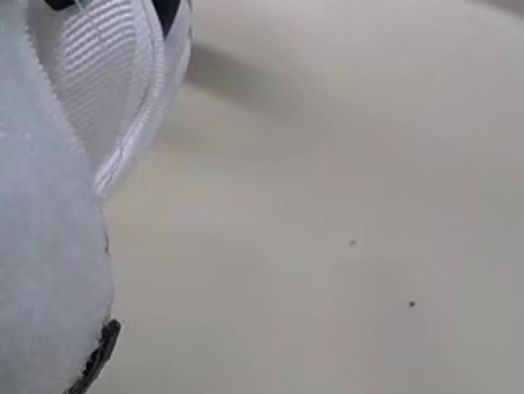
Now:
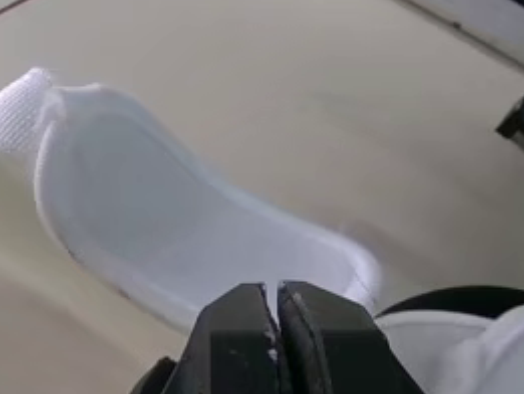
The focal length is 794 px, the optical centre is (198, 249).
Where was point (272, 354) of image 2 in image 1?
on the gripper
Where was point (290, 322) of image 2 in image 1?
on the gripper
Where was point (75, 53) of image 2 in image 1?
out of view
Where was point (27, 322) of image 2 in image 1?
out of view
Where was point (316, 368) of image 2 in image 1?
on the gripper
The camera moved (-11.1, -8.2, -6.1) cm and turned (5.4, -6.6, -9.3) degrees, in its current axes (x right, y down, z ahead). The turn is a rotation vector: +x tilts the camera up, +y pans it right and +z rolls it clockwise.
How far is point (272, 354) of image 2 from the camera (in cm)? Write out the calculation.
In image 1: it moves with the camera, so can't triangulate
Depth by eye ≈ 7.5 cm
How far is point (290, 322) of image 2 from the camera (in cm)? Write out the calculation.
In image 1: it moves with the camera, so can't triangulate
Depth by eye ≈ 8.0 cm
